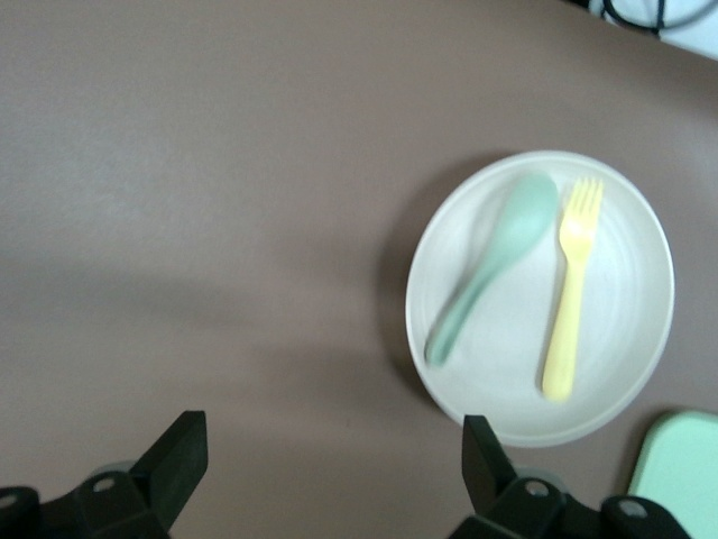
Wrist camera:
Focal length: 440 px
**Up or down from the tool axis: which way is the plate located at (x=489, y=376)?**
down

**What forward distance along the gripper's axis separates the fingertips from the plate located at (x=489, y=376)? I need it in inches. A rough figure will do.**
6 in

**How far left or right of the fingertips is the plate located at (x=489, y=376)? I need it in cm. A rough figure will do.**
10 cm to the right

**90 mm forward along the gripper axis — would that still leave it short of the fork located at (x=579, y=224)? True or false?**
true

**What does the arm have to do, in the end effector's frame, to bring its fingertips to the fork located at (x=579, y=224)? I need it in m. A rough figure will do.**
0.17 m to the right, 0.09 m up and 0.16 m forward

